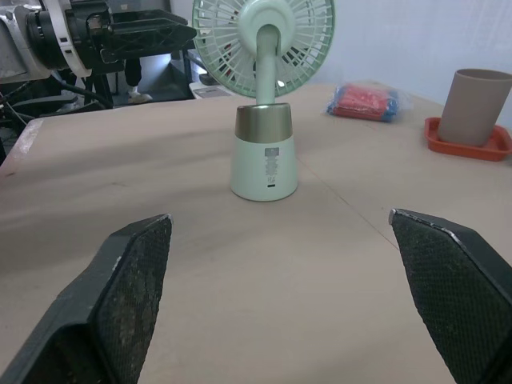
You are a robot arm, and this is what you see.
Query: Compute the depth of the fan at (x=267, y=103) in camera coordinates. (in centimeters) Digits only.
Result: 30.6
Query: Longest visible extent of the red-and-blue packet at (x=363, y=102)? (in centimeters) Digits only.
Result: 11.5
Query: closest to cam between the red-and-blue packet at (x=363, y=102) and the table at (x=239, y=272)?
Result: table
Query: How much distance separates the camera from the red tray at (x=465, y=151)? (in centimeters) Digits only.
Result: 42.8
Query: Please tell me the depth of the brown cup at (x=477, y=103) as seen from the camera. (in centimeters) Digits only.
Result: 41.1
